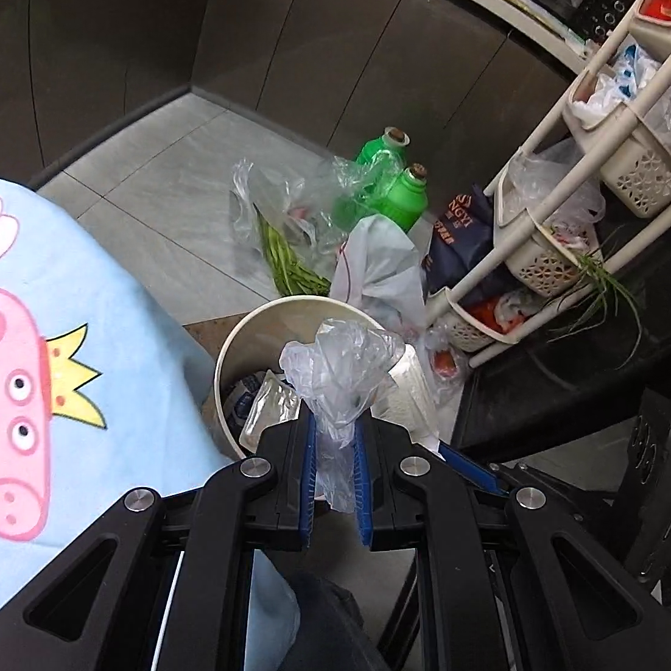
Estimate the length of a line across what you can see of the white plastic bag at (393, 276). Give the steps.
Physical size ≈ 20.8 cm
Edge pixels: (342, 248), (423, 293)
Apparent size = √((423 - 342)² + (293 - 248)²) = 93 px
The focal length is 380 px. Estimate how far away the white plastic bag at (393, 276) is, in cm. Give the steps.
Depth = focal length · physical size / apparent size = 380 · 20.8 / 93 = 85.0 cm
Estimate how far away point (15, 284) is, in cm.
17.8
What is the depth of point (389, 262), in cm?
84.1
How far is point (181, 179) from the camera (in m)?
1.013
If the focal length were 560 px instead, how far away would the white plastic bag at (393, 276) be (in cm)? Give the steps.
Depth = focal length · physical size / apparent size = 560 · 20.8 / 93 = 125.2 cm
